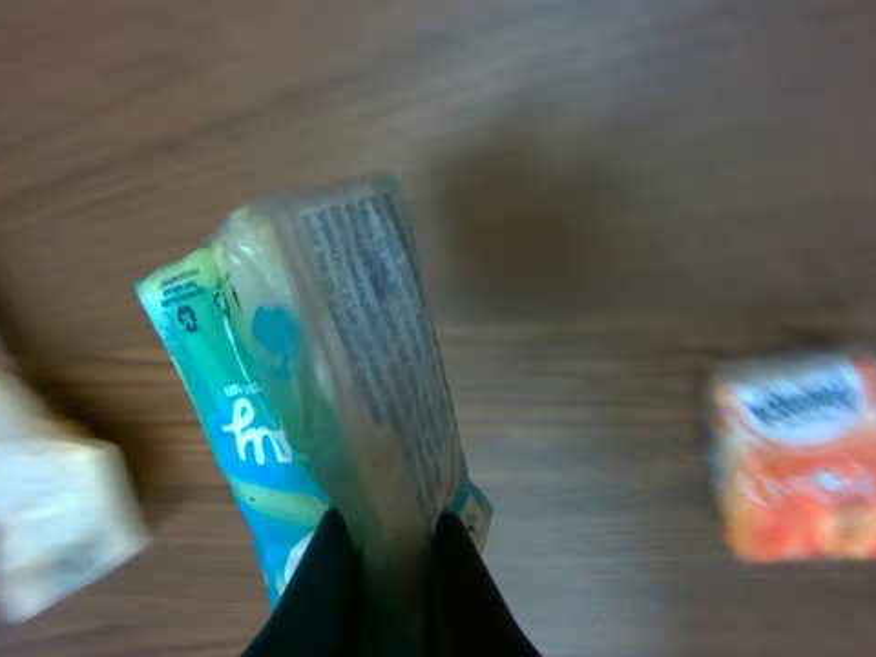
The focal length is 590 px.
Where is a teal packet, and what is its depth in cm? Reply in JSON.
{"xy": [289, 311], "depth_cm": 7.5}
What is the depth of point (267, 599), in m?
0.325
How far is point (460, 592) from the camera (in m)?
0.067
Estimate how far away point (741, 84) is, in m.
0.206
